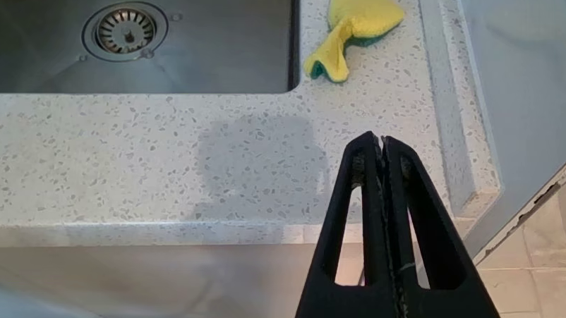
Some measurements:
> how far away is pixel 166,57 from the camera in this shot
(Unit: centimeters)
65.9 centimeters
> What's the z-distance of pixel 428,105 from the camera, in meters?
0.329 meters
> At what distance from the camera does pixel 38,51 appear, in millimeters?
671 millimeters
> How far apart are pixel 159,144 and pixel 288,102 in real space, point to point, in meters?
0.094 meters
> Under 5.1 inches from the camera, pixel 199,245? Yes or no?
no
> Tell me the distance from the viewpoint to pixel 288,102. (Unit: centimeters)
33.4 centimeters
